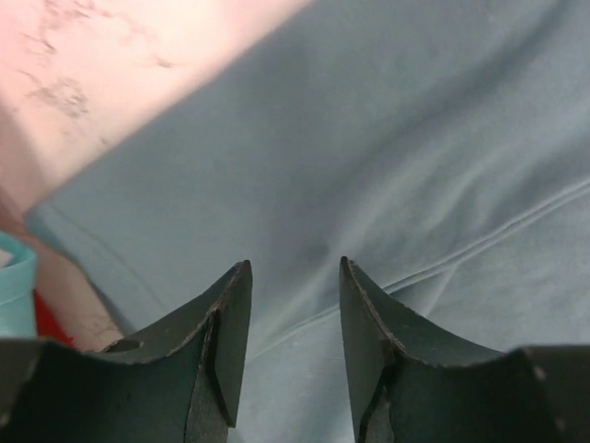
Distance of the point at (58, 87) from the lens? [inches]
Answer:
7.4 in
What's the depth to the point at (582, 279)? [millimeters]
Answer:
162 mm
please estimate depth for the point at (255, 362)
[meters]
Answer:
0.211 m
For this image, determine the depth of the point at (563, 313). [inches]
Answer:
6.6 in
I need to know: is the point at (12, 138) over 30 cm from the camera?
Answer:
no
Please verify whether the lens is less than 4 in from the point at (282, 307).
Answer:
no
